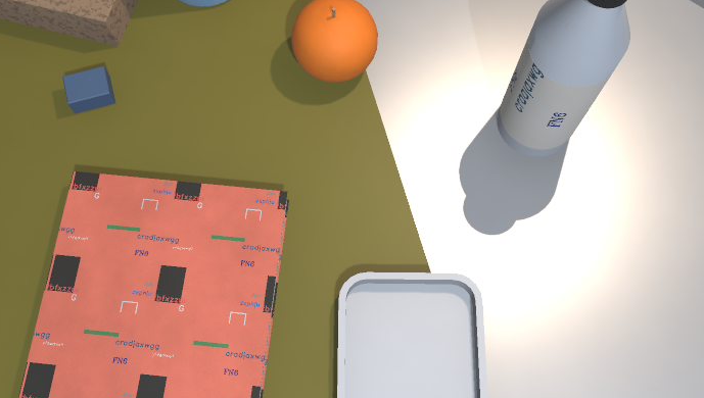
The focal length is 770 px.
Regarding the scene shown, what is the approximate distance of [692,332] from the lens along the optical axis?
57.5 centimetres

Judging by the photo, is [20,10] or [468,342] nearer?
[468,342]

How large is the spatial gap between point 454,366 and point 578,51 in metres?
0.237

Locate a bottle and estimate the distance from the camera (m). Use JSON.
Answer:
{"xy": [568, 57], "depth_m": 0.489}

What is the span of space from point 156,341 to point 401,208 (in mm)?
208

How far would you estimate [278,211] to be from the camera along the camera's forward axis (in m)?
0.584

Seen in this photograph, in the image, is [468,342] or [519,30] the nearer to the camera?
[468,342]

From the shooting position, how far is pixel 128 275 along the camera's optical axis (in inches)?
22.28

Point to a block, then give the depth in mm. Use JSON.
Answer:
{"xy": [89, 90], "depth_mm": 618}

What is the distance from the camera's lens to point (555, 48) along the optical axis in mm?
491

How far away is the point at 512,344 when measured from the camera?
22.49 inches

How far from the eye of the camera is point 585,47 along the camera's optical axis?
481 mm

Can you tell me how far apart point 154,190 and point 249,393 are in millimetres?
171

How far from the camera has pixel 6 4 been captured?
24.96 inches

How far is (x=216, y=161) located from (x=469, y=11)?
0.254 m

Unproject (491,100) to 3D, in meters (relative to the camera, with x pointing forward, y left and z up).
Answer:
(0.640, -0.116, 0.082)

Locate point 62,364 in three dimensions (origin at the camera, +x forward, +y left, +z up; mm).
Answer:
(543, 204, -117)

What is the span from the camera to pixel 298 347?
0.568 metres
